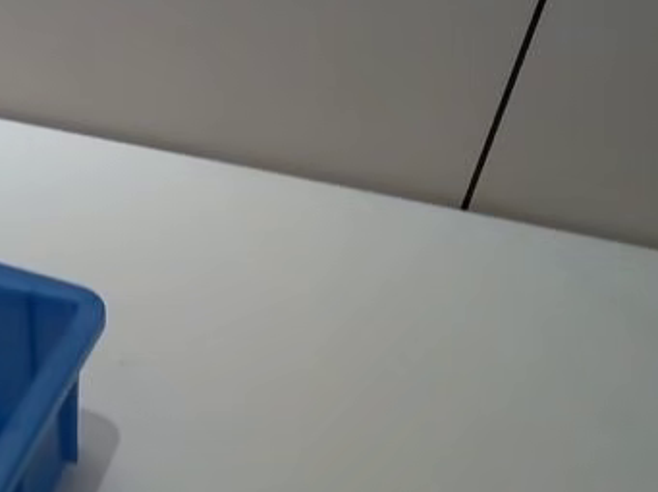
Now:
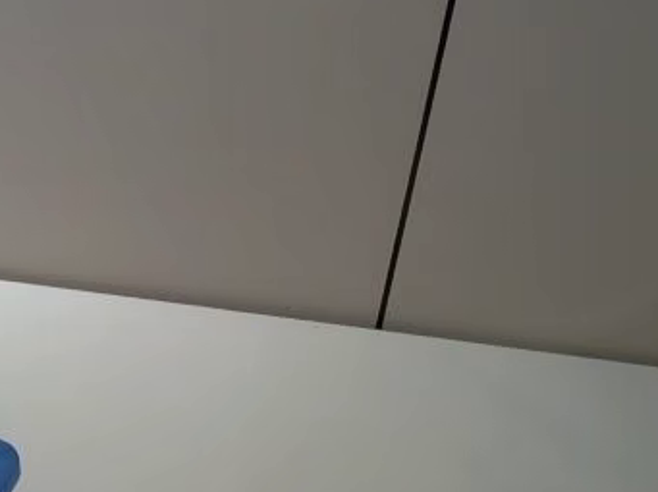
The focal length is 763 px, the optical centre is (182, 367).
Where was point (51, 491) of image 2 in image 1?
[123, 351]
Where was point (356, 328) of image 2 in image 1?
[441, 208]
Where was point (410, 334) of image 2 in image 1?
[499, 218]
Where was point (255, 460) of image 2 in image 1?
[334, 335]
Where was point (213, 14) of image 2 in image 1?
out of view
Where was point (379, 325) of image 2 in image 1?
[465, 205]
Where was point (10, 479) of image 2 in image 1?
[94, 331]
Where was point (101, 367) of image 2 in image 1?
[173, 229]
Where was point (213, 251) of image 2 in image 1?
[296, 113]
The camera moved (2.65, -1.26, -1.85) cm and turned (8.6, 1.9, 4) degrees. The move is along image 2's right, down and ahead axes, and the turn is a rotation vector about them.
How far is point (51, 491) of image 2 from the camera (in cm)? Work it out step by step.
In image 1: (123, 351)
Lens distortion: small
With the camera's turn undone = (123, 351) rotated by (-8.6, -1.9, -4) degrees = (100, 471)
Parallax in x = 100 - 51 = 49 px
Pixels from centre = 100 - 182 = -82 px
Depth = (focal length · move right - pixels from centre · move ahead) / parallax = (763 · 2.65 - (-82) · (-1.85)) / 49 = (2021.95 - 151.7) / 49 = 1870.25 / 49 = 38.2 cm
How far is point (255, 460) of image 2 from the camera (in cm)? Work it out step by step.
In image 1: (334, 335)
Lens distortion: small
With the camera's turn undone = (334, 335) rotated by (-8.6, -1.9, -4) degrees = (310, 440)
Parallax in x = 310 - 255 = 55 px
Pixels from centre = 310 - 182 = 128 px
Depth = (focal length · move right - pixels from centre · move ahead) / parallax = (763 · 2.65 - 128 · (-1.85)) / 55 = (2021.95 - (-236.8)) / 55 = 2258.75 / 55 = 41.1 cm
